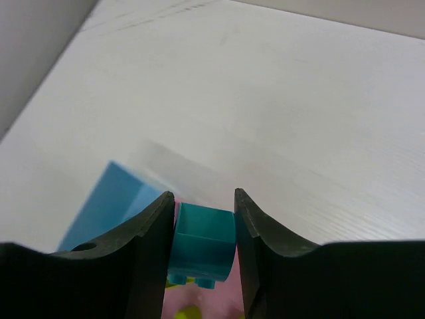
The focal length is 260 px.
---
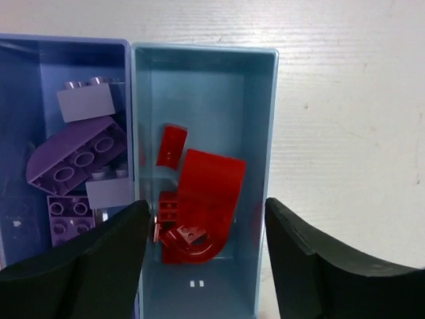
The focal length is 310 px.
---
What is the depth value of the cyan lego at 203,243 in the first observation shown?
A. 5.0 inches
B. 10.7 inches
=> A
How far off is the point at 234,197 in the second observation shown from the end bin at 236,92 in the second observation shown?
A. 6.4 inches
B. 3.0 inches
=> B
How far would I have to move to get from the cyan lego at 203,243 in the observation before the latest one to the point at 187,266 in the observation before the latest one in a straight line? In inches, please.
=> 0.5 inches
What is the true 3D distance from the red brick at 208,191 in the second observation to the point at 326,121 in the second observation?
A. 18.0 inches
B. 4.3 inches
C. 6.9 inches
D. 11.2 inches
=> B
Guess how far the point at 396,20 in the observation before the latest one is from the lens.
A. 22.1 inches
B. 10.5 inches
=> B
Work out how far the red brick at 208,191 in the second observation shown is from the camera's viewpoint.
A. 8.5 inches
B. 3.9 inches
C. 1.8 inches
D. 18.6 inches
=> A
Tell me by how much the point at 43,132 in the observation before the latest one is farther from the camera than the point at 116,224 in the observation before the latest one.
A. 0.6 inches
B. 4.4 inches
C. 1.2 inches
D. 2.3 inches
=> B
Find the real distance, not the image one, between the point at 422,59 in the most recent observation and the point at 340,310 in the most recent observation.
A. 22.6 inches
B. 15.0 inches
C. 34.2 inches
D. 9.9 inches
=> D
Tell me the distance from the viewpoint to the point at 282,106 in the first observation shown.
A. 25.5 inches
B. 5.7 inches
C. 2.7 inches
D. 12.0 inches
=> D
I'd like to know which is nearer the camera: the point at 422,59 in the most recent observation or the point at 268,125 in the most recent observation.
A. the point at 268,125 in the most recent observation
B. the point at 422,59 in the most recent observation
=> A
